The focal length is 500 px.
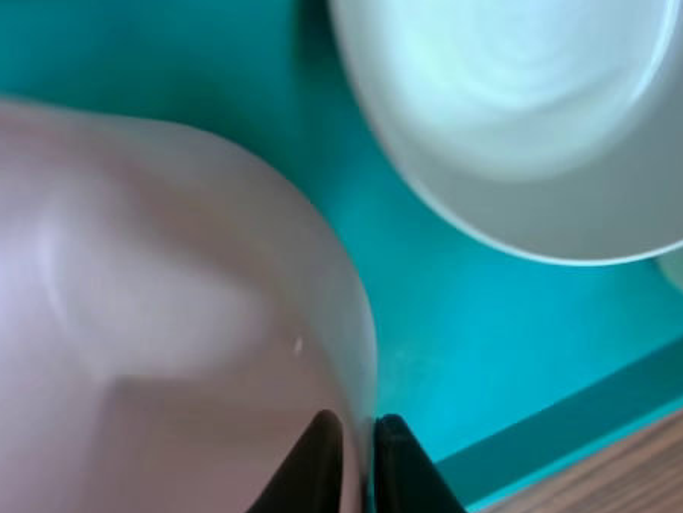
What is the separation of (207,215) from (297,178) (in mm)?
30

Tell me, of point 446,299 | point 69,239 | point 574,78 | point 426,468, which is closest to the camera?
point 426,468

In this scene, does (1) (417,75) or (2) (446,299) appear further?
(2) (446,299)

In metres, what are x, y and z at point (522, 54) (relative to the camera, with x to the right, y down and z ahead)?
(0.050, -0.056, 0.134)

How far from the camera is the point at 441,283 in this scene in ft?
0.52

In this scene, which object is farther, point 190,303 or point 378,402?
point 378,402

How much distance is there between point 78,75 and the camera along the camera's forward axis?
0.423 ft

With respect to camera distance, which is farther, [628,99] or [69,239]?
[628,99]

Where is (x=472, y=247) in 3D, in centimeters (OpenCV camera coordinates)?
(4.2, -0.3, 15.6)

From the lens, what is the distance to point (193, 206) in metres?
0.12

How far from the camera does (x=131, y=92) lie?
0.431 ft

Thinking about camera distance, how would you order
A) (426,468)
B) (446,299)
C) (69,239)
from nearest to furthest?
(426,468) → (69,239) → (446,299)

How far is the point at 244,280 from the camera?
12.7 centimetres

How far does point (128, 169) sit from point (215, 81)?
0.03 metres

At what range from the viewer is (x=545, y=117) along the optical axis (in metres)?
0.14

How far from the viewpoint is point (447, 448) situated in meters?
0.18

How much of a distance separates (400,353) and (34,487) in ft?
0.34

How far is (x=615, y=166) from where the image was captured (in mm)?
135

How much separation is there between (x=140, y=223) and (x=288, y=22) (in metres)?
0.06

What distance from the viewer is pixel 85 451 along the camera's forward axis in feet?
0.39

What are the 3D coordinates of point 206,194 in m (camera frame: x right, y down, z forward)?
(-0.034, -0.016, 0.126)

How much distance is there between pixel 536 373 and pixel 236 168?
12.4 cm

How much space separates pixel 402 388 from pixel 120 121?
11.8 centimetres
